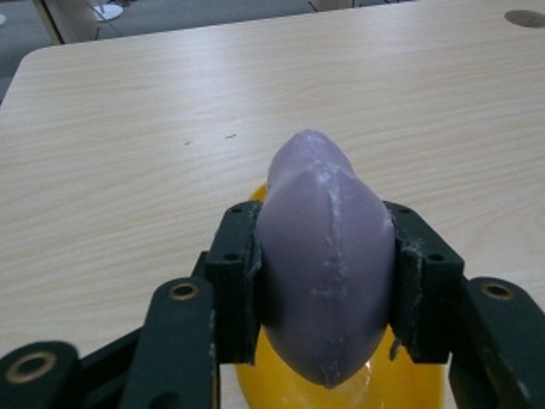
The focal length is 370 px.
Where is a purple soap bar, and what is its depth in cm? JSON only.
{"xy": [326, 237], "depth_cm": 7.2}
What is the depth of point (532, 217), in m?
0.235
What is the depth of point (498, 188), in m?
0.251
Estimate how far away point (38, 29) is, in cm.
204.2
